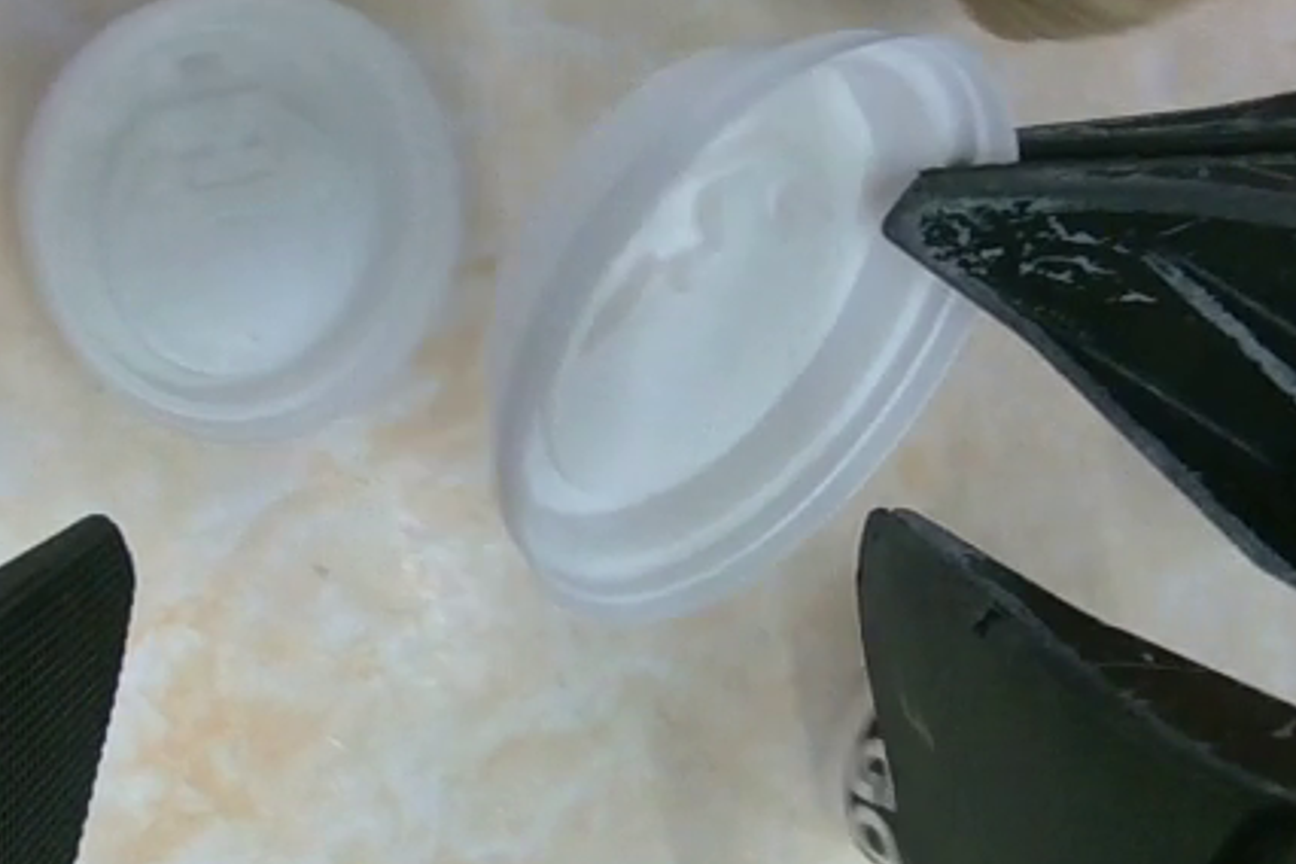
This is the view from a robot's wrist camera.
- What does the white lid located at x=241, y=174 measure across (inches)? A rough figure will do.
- 4 in
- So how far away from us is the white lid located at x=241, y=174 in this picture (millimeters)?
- 298 mm
